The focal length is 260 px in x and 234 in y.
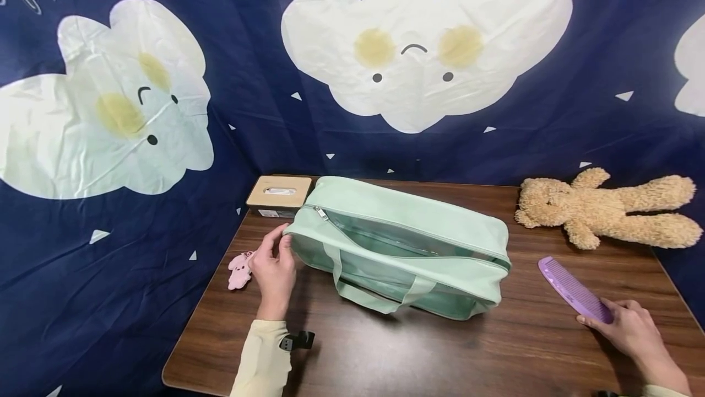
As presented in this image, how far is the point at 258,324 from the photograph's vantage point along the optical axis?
0.38 m

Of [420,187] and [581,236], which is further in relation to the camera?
[420,187]

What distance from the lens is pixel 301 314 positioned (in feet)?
1.82

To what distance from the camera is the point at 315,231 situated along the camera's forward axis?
39.4 centimetres

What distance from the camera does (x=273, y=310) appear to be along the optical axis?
0.39 m

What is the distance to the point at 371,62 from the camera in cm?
48.9

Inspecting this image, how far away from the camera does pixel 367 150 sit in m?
0.69

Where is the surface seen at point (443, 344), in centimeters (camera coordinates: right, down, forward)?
(15.7, 31.3, 50.0)

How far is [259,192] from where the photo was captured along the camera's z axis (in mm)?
713

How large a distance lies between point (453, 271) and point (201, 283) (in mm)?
569

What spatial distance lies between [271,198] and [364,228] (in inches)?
10.67

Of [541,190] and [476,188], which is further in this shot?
[476,188]

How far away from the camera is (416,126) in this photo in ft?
1.95

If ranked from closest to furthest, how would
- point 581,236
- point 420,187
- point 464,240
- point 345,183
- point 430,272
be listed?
point 430,272 → point 464,240 → point 345,183 → point 581,236 → point 420,187

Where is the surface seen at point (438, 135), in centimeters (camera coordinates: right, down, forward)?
(18.3, -16.2, 61.6)

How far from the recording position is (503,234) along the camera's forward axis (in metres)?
0.40

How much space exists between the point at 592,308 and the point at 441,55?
2.027ft

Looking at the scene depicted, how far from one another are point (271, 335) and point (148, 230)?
28.8 centimetres

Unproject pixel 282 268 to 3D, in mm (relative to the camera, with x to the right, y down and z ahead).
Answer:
(-124, 123, 408)

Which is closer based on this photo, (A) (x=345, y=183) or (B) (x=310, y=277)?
(A) (x=345, y=183)

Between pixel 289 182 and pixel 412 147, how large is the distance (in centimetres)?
35.5

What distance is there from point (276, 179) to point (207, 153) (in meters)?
0.20

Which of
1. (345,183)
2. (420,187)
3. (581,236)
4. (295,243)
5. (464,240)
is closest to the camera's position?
(464,240)
